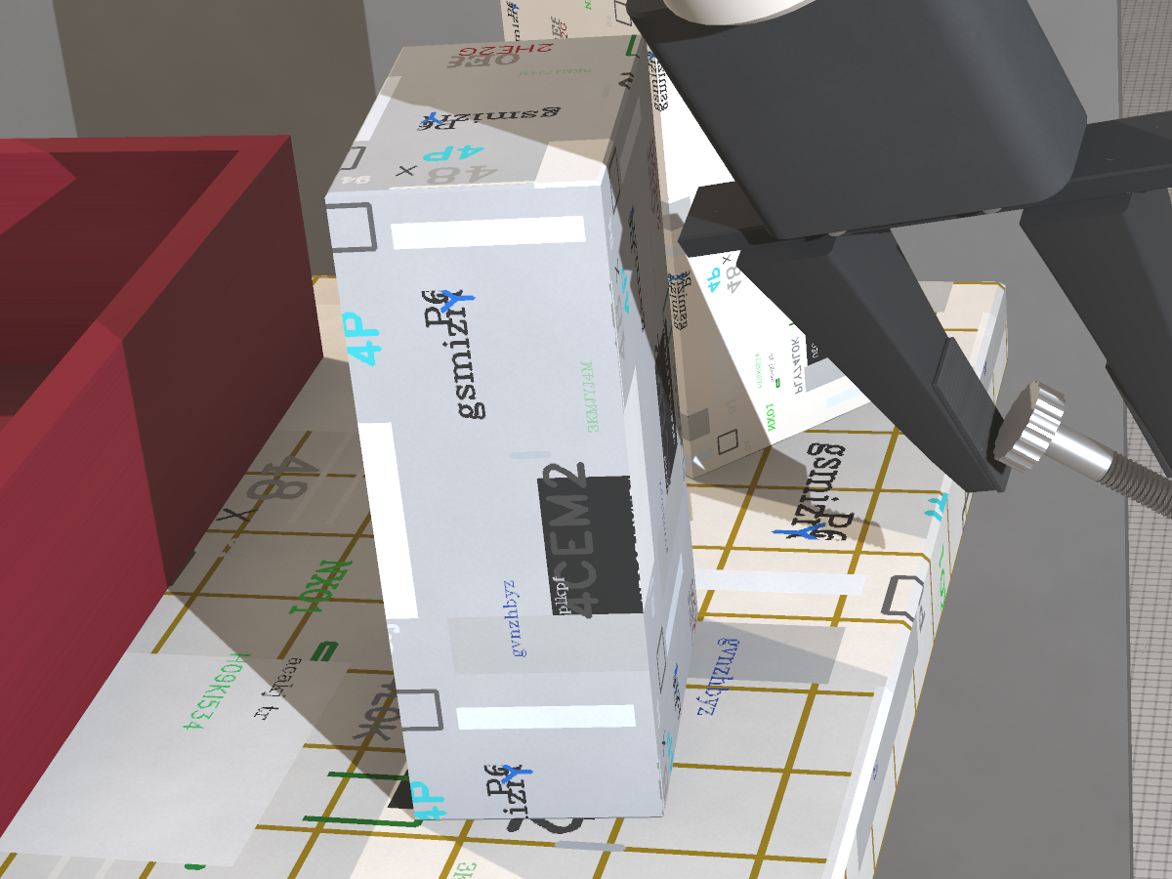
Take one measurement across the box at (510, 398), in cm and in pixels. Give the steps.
True span ≈ 18.2 cm
Edge pixels: (478, 43), (548, 817)
Apparent span = √((548 - 478)² + (817 - 43)²) = 777 px
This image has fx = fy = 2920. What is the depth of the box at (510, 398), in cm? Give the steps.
Depth = focal length · true span / apparent span = 2920 · 18.2 / 777 = 68.4 cm
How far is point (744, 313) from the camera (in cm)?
81.7
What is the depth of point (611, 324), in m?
0.620
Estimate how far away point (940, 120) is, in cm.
54.4
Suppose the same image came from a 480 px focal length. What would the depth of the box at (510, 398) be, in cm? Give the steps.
Depth = focal length · true span / apparent span = 480 · 18.2 / 777 = 11.2 cm
